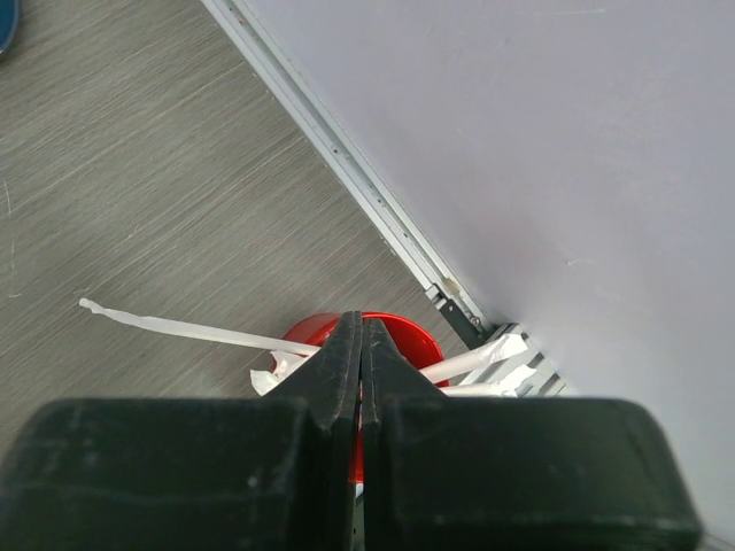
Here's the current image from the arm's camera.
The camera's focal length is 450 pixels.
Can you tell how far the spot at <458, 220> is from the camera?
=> About 0.441 m.
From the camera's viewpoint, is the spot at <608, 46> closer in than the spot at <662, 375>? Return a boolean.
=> True
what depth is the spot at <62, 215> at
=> About 0.377 m.
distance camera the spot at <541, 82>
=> About 0.263 m.
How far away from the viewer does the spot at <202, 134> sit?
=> About 0.415 m.
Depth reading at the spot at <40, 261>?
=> About 0.370 m.
